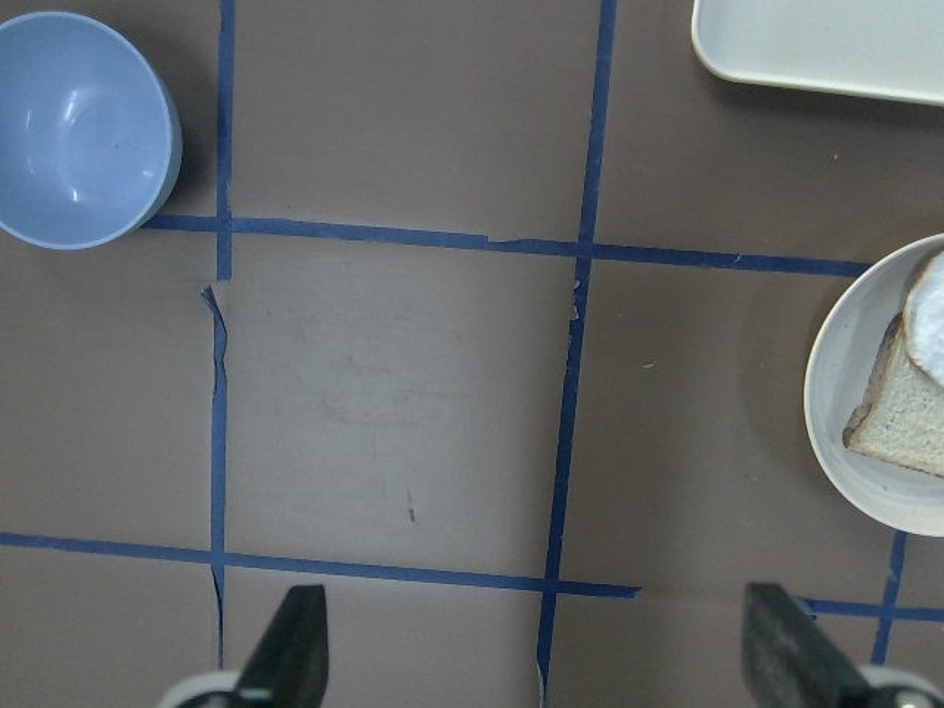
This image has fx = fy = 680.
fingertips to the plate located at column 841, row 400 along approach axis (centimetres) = 29.8
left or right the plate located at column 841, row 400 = right
